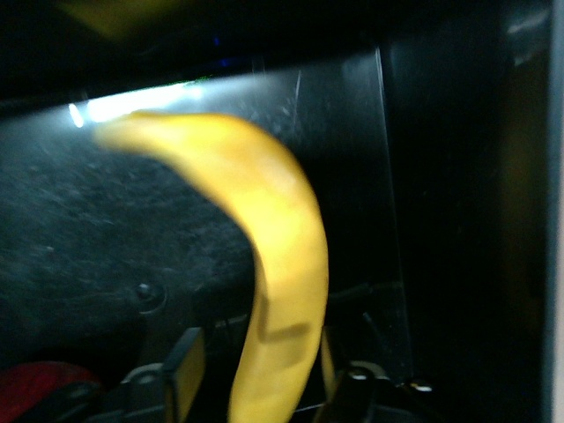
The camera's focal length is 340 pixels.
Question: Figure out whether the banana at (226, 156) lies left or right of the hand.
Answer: left

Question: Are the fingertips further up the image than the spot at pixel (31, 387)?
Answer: yes

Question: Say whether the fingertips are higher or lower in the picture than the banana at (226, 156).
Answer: lower

